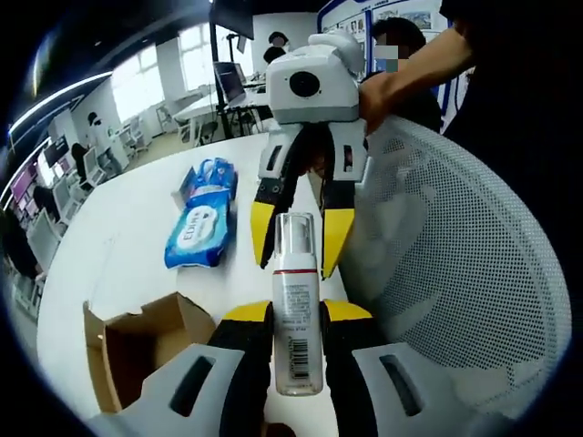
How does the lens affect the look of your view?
The view is wide and curved like a fisheye, with dark corners around the edges.
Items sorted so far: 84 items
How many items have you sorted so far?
I have sorted 84 items so far.
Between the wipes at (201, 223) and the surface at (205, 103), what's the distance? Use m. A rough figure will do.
2.19 metres
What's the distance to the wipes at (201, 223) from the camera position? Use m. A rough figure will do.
0.32 metres
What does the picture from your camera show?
Two grippers with yellow-tipped fingers meet around a white bottle with a clear cap above a white table, with blue packs, a cardboard box and a mesh basket nearby and an office in the background.
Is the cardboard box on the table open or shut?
The cardboard box is open.
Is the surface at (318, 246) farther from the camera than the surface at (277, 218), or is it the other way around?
the surface at (318, 246)
